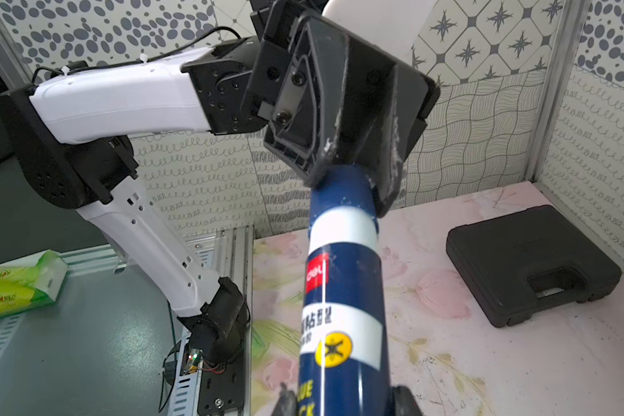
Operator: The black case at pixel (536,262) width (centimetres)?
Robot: about 24.0 centimetres
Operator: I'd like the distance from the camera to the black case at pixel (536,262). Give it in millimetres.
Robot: about 608 millimetres
